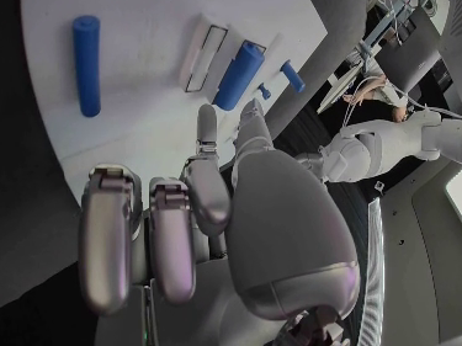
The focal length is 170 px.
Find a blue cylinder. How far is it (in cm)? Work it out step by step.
Location: (244, 68)
Edge pixels: (227, 70), (248, 83)
Apparent size = √((248 − 227)² + (83 − 70)²) = 25 px
Real size ≈ 2.3 cm
Distance = focal length × real size / apparent size = 170 × 2.3 / 25 = 15.6 cm
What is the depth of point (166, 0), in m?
0.081
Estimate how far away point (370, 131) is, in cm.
31.7
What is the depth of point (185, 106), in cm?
17.7
